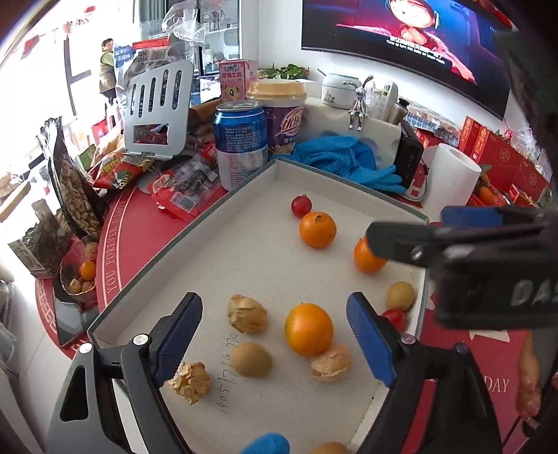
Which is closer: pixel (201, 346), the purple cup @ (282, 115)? Pixel (201, 346)
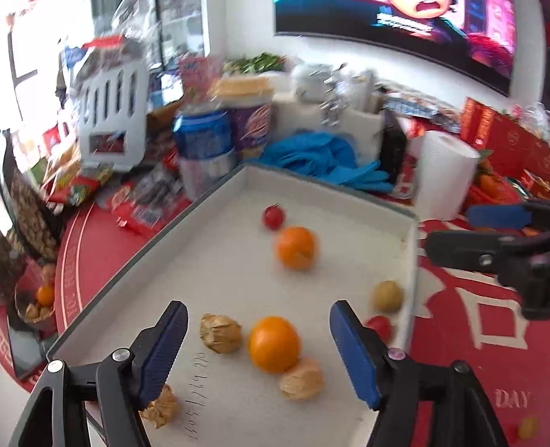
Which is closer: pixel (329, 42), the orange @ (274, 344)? The orange @ (274, 344)
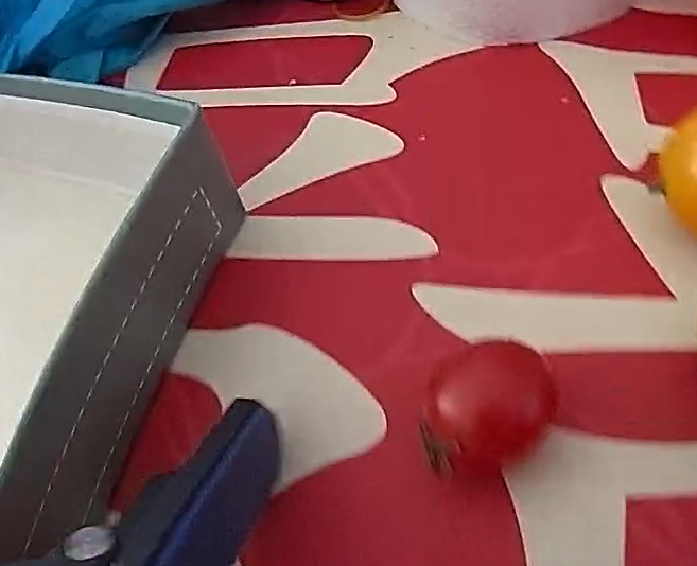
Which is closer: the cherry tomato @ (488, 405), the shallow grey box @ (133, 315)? The cherry tomato
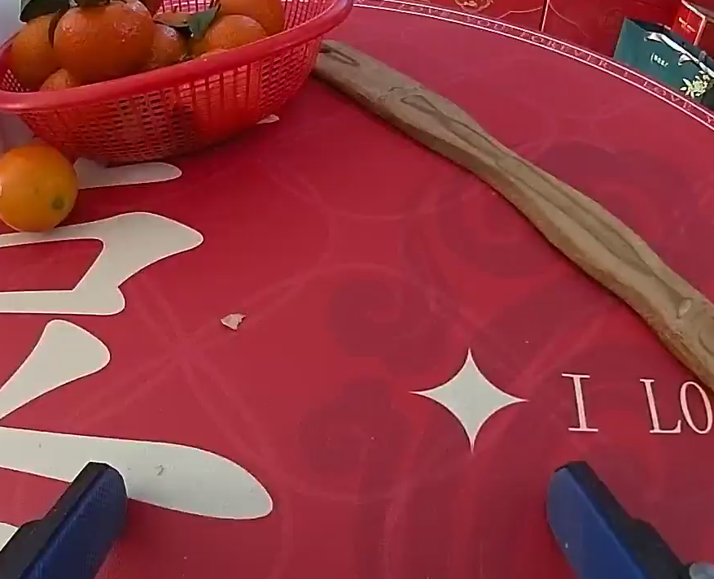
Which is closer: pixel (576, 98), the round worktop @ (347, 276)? The round worktop @ (347, 276)
